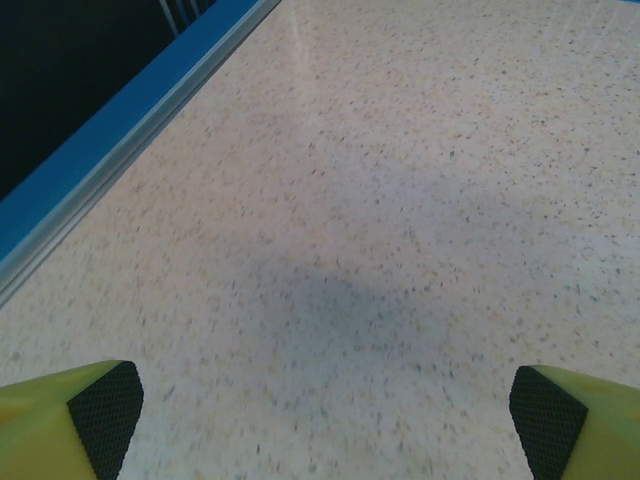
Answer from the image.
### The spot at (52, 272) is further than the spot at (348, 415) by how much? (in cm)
5.7cm

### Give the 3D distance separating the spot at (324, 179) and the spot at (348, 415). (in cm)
15.6cm

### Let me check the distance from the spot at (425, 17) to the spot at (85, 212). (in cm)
34.7cm

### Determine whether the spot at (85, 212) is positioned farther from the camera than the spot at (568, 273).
Yep

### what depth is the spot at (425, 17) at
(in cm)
37.2cm

